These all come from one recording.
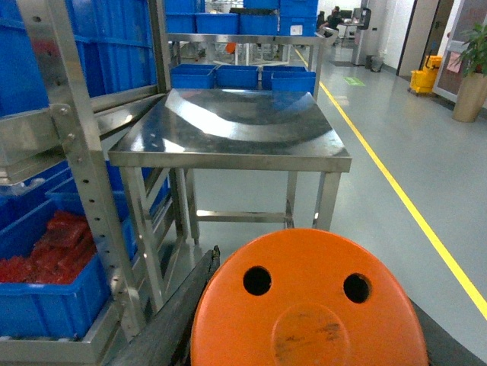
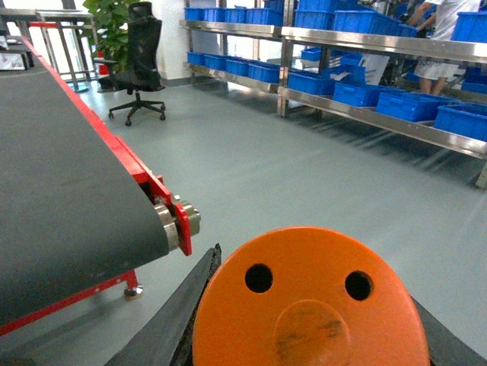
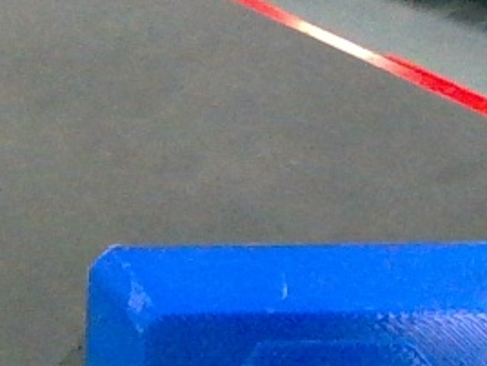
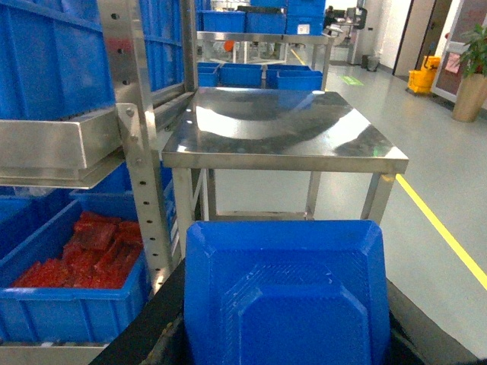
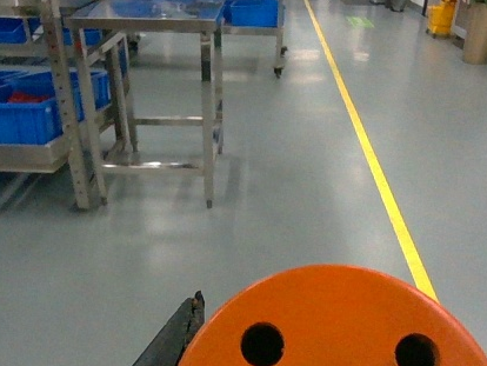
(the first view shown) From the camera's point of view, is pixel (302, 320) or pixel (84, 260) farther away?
pixel (84, 260)
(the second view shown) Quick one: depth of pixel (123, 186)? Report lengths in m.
0.560
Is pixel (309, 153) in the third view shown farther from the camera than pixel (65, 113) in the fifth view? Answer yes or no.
no
